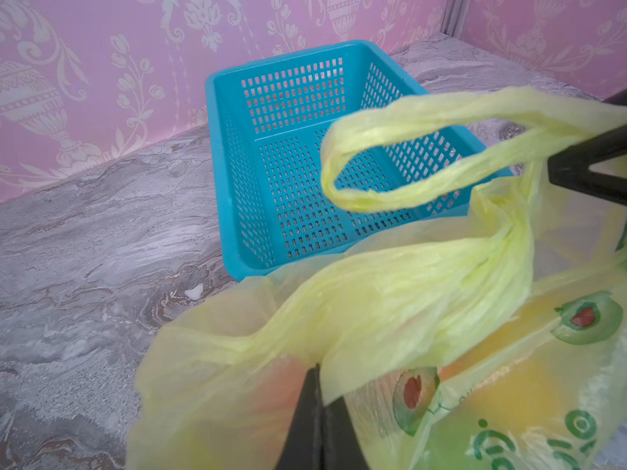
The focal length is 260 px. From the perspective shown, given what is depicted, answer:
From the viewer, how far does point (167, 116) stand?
19.72 inches

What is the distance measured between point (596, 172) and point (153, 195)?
0.48m

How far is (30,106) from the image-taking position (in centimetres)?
40.4

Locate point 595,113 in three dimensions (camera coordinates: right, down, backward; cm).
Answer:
(12.6, -5.1, -11.2)

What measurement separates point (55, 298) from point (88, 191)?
0.18 meters

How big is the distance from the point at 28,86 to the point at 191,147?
21.7 cm

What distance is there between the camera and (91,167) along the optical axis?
494mm

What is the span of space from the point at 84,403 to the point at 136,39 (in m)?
0.46

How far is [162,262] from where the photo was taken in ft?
1.13

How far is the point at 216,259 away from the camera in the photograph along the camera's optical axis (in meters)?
0.34

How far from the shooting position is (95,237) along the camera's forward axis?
0.38m

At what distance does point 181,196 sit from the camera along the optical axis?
1.344ft

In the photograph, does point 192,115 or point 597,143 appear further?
point 192,115

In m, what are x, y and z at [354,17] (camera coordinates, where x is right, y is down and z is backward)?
(0.087, -0.433, -0.550)

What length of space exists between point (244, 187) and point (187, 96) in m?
0.30

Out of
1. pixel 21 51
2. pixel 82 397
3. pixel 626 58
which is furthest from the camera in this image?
pixel 626 58

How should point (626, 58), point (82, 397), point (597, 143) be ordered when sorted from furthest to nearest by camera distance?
point (626, 58) > point (82, 397) > point (597, 143)

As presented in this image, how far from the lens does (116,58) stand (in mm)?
413

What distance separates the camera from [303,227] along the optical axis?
1.165ft

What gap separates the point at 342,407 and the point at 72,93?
56.8cm

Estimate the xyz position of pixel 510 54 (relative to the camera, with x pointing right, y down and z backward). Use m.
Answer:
(0.464, -0.396, -0.596)

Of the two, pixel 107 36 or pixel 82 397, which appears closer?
pixel 82 397

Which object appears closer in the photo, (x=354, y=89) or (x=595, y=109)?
(x=595, y=109)
